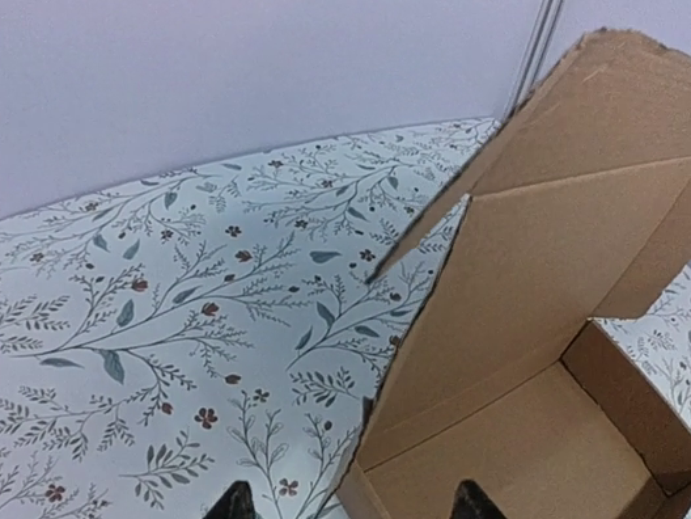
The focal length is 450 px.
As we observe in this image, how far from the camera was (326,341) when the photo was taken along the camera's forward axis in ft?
1.231

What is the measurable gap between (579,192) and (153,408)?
0.307m

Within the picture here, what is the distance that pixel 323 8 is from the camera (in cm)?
49.9

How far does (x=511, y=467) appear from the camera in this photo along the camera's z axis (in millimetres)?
307

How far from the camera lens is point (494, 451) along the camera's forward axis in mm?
316

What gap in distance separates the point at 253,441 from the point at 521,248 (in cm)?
23.3

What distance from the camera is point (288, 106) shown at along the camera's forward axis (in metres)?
0.572

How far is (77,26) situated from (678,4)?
84.6cm

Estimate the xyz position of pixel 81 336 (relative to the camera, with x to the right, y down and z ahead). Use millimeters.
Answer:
(-225, 64, 332)

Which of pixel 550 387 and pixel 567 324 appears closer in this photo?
pixel 567 324

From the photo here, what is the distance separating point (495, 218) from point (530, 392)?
11.43 inches

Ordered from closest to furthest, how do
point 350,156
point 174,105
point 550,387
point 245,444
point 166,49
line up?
point 245,444 → point 550,387 → point 166,49 → point 174,105 → point 350,156

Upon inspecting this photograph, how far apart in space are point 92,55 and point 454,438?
496 mm

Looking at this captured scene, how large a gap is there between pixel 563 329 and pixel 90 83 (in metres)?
0.508

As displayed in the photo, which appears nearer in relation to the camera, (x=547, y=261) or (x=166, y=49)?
(x=547, y=261)

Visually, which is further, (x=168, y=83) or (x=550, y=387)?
(x=168, y=83)

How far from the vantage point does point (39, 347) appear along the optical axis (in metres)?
0.313

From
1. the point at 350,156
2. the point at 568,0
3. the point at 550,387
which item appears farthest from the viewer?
the point at 568,0

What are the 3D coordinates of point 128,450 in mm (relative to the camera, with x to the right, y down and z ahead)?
(-155, 134, 272)

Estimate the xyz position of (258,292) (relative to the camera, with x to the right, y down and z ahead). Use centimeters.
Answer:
(-7.9, 3.0, 40.2)

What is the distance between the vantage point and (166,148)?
505 millimetres

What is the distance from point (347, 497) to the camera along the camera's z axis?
0.853 feet

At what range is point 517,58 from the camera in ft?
2.516
